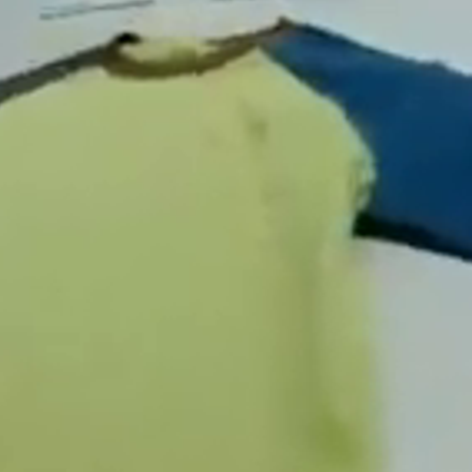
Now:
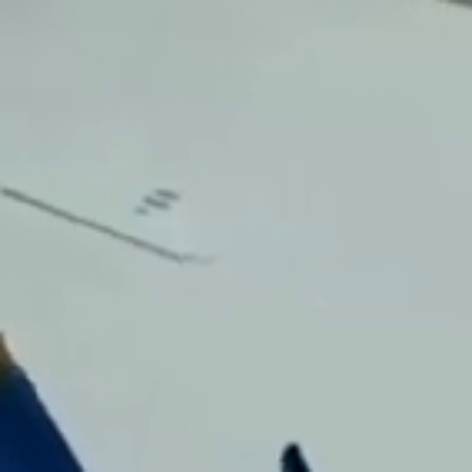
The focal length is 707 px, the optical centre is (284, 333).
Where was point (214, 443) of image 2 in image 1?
[423, 30]
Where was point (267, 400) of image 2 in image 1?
[437, 16]
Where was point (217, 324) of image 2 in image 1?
[389, 3]
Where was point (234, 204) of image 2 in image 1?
out of view
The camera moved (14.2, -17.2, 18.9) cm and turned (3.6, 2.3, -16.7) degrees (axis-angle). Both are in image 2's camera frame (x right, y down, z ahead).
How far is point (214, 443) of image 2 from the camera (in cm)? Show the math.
Match in image 1: (423, 30)
Lens distortion: too large to triangulate
Depth ≈ 23.5 cm
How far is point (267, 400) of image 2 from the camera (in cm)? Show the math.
Match in image 1: (437, 16)
Lens distortion: too large to triangulate
Depth ≈ 25.3 cm
